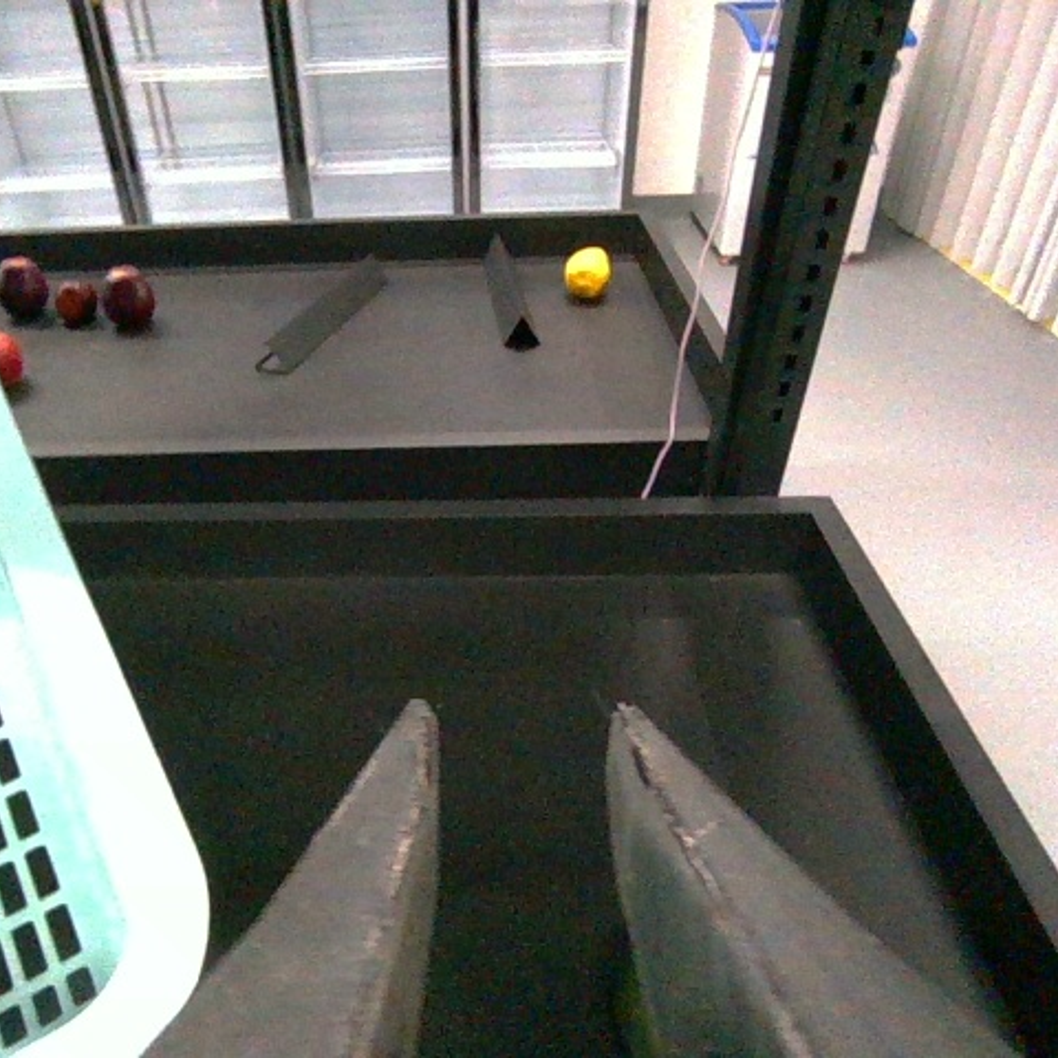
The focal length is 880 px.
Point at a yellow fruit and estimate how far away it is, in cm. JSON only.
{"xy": [585, 270], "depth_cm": 130.5}
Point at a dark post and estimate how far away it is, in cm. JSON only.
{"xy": [807, 245], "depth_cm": 65.7}
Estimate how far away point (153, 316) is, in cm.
132.3
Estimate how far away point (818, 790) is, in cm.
61.8
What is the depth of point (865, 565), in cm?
70.5
